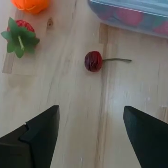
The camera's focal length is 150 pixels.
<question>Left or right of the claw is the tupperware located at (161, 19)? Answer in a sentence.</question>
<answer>For alignment with the tupperware located at (161, 19), the direction of travel is right.</answer>
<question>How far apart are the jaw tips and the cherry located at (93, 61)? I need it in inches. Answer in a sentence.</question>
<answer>Measured from the fingertips, the cherry located at (93, 61) is 2.5 in away.</answer>
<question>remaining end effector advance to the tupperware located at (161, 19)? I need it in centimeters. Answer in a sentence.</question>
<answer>Depth-wise, along the approach, the tupperware located at (161, 19) lies in front of the fingers by 4.2 cm.</answer>
